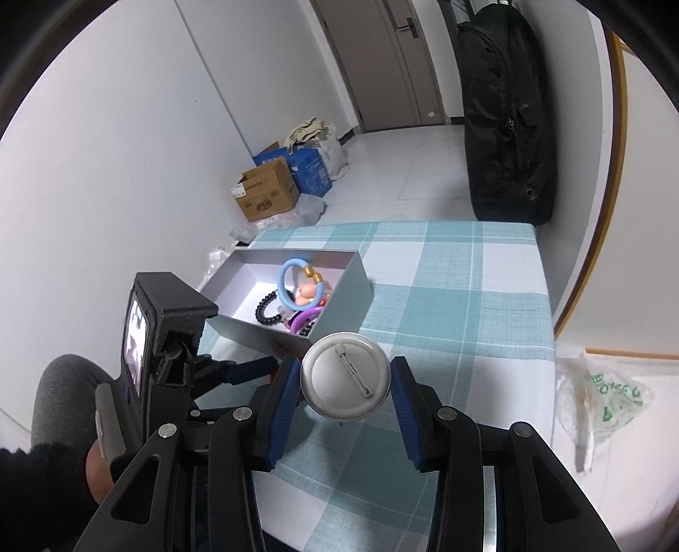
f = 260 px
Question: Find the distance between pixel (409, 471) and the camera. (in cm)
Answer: Roughly 14.8cm.

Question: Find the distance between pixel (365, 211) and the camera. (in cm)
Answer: Roughly 120.0cm.

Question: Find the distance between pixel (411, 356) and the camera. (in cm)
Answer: Roughly 21.3cm.

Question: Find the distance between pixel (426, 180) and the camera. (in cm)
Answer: Roughly 124.8cm.

